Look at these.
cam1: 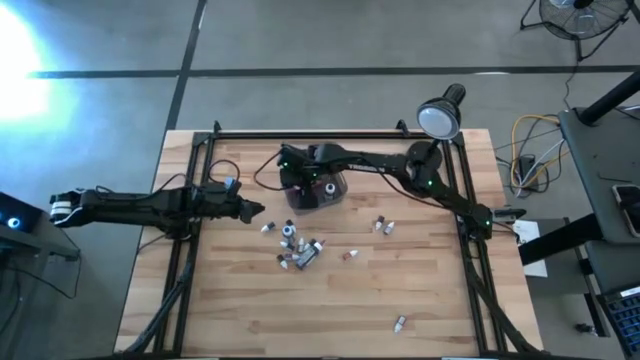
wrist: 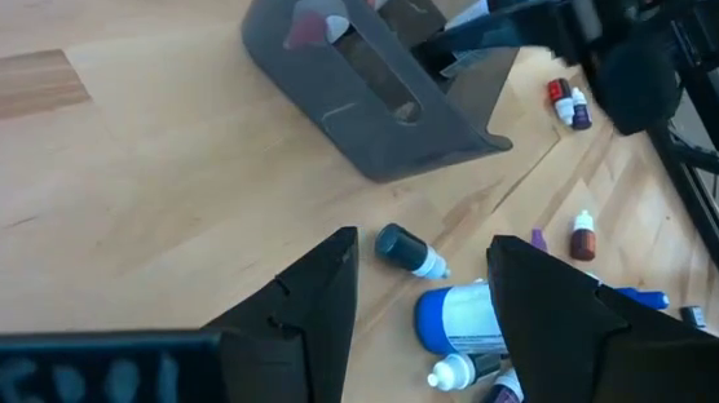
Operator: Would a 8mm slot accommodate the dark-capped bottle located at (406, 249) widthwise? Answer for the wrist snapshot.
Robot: No.
